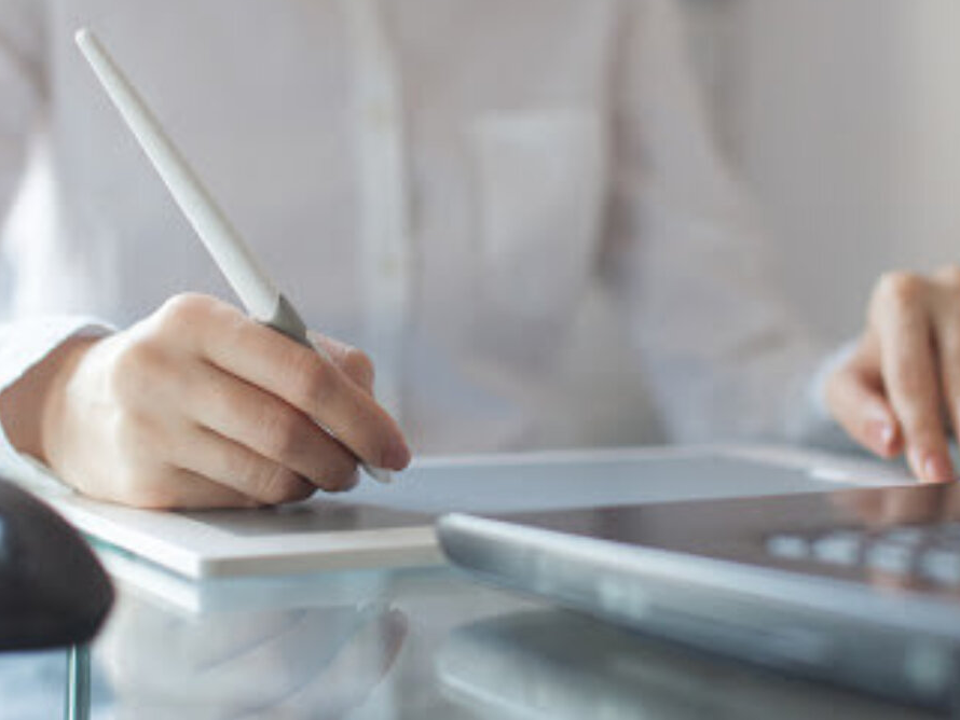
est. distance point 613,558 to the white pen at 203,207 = 20.5 cm
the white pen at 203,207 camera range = 60.0 cm
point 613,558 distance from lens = 45.7 cm
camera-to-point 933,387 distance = 75.2 cm
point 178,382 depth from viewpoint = 62.5 cm
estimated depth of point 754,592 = 42.6 cm
